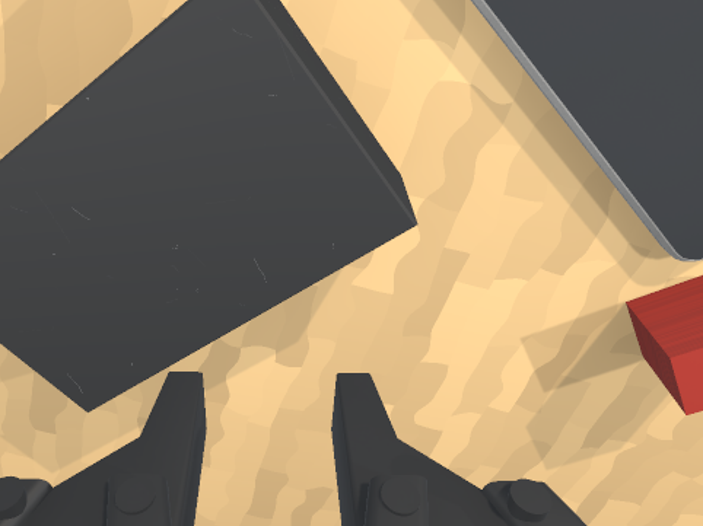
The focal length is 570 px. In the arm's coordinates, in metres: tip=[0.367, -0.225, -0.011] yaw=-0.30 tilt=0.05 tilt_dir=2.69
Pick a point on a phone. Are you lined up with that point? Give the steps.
Phone: at (620, 32)
Spot straight below the gripper: (284, 189)
Error right in the picture: about 0.091 m
Error up in the picture: about 0.038 m
Picture right, in the arm's axes = (cos(yaw), sin(yaw)) = (cos(-0.30), sin(-0.30)) = (0.955, -0.296)
Picture up, in the arm's axes = (-sin(yaw), cos(yaw)) = (0.296, 0.955)
Move = error right * picture right + error up * picture up = 0.091 * (0.955, -0.296) + 0.038 * (0.296, 0.955) = (0.098, 0.009) m
Target = tip + move = (0.367, -0.225) + (0.098, 0.009) = (0.465, -0.216) m
Length of the move = sqrt(0.098^2 + 0.009^2) = 0.098 m
Lined up (within 0.02 m)? 0.098 >= 0.02, so no
